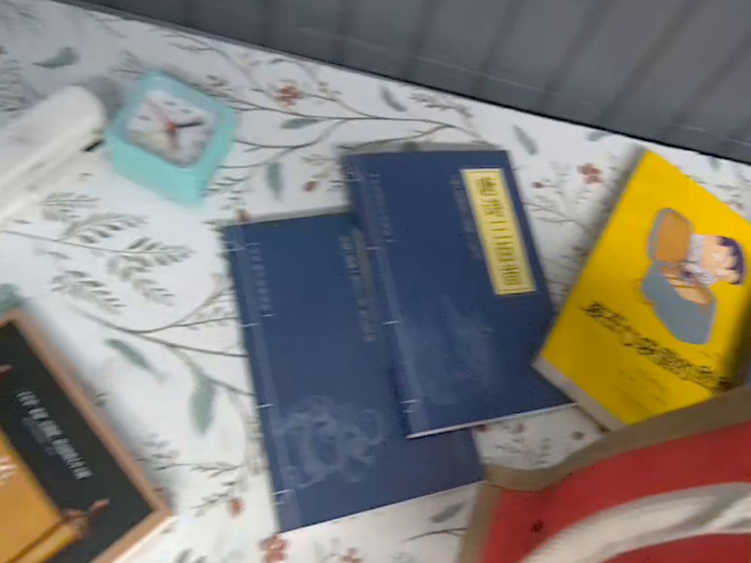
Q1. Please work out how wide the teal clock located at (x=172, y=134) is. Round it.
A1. A gripper closing on the teal clock located at (x=172, y=134) needs an opening of about 7 centimeters.

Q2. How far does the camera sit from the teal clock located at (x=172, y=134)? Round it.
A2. In camera coordinates, the teal clock located at (x=172, y=134) has a depth of 40 centimeters.

